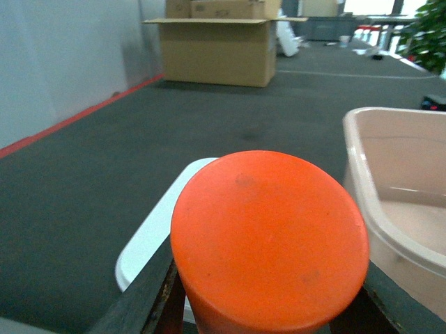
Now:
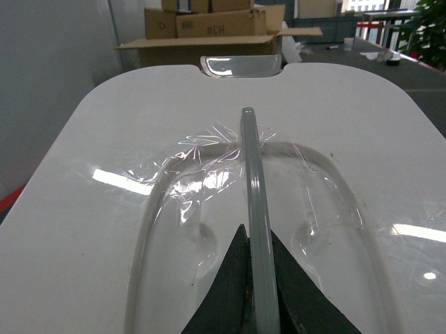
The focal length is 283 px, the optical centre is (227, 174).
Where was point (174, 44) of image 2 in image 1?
[188, 21]
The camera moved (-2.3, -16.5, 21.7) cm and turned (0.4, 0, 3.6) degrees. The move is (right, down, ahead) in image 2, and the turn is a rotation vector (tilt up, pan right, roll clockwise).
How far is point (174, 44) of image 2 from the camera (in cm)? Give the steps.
Match in image 1: (188, 21)
Lens distortion: small
With the camera's turn undone = (188, 21) rotated by (-0.4, 0, -3.6) degrees = (179, 26)
Disparity in y = 26 − 44 = -18 px
Pixels from centre = 26 − 174 = -148 px
Depth = (focal length × move down − pixels from centre × move ahead) / disparity = (283 × (-16.5) − (-148) × 21.7) / (-18) = (-4669.5 − (-3211.6)) / (-18) = -1457.9 / (-18) = 81.0 cm
